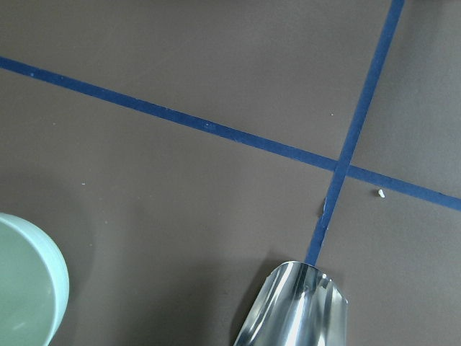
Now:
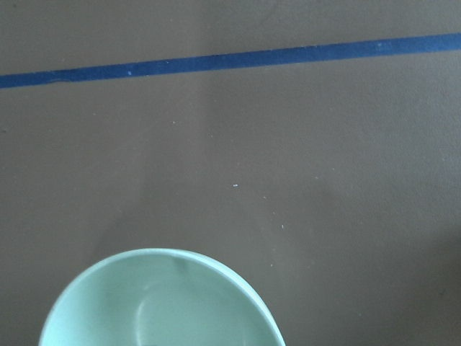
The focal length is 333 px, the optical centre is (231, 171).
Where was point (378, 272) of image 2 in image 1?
[156, 270]
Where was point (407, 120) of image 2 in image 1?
[207, 181]
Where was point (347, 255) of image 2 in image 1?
[141, 254]
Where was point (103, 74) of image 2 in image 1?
[12, 67]
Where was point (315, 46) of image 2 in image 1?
[166, 108]
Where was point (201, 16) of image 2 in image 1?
[96, 54]
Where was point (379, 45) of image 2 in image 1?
[208, 124]
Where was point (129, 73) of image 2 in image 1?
[32, 74]
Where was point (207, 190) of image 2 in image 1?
[62, 180]
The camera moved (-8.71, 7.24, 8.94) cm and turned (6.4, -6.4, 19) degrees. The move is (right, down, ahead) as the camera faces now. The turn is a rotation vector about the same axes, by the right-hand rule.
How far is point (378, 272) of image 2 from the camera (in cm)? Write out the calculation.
Match in image 1: (156, 270)
Lens distortion: small
Corrected for the turn = (156, 270) rotated by (-6.4, 6.4, -19) degrees = (235, 324)
Disparity in x = 235 - 378 = -143 px
Pixels from centre = 235 - 231 = 4 px
Depth = (focal length × move right - pixels from centre × move ahead) / disparity = (333 × (-8.71) - 4 × 8.94) / (-143) = (-2900.43 - 35.76) / (-143) = -2936.19 / (-143) = 20.5 cm
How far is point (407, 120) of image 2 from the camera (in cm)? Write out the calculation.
Match in image 1: (207, 181)
Lens distortion: small
Corrected for the turn = (207, 181) rotated by (-6.4, 6.4, -19) degrees = (254, 219)
Disparity in x = 254 - 407 = -153 px
Pixels from centre = 254 - 231 = 23 px
Depth = (focal length × move right - pixels from centre × move ahead) / disparity = (333 × (-8.71) - 23 × 8.94) / (-153) = (-2900.43 - 205.62) / (-153) = -3106.05 / (-153) = 20.3 cm
